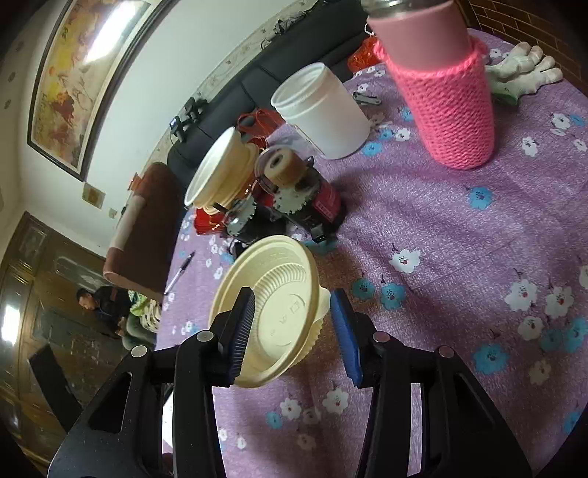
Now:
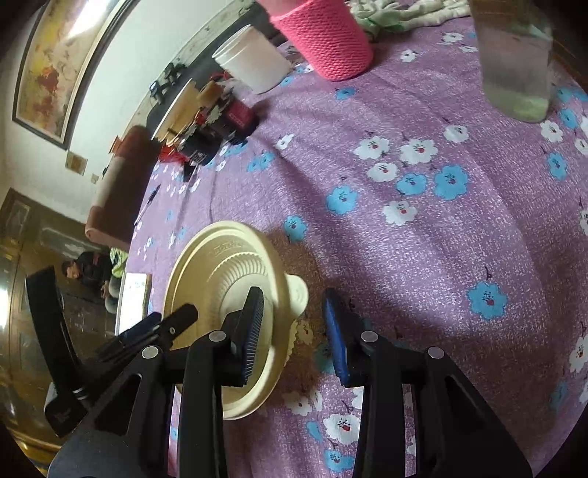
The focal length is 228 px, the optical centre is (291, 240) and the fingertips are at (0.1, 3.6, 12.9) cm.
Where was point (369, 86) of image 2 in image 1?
[503, 190]
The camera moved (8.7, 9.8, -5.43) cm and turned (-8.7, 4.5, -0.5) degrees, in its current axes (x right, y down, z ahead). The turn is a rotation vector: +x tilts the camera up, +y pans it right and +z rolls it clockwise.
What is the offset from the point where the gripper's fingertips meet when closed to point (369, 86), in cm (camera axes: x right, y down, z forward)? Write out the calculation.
Same point in image 1: (503, 190)
Lens distortion: too large to triangulate
Depth by eye ≈ 18.1 cm
Right of the camera ≈ 8.0 cm
Down from the camera ≈ -15.7 cm
Offset = (right, down, depth) − fingertips = (8.0, -15.7, 18.1) − (0.1, 3.6, 12.9) = (7.9, -19.3, 5.2) cm
If I closed now, would that point be between the fingertips? no
